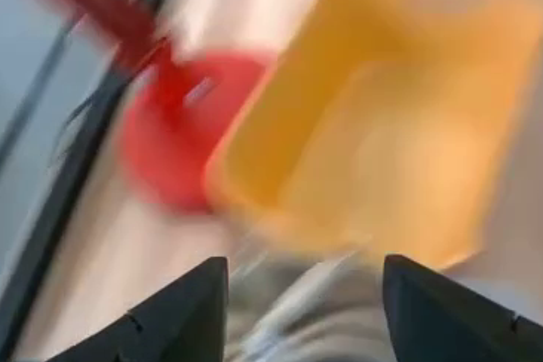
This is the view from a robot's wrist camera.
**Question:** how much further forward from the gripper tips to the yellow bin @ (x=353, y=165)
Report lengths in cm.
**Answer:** 22.7 cm

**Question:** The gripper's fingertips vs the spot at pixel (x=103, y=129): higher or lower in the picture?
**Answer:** Lower

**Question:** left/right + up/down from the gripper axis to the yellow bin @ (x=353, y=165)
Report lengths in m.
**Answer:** Right 0.056 m, then down 0.044 m

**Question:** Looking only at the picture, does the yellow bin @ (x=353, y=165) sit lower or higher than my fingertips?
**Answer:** Higher

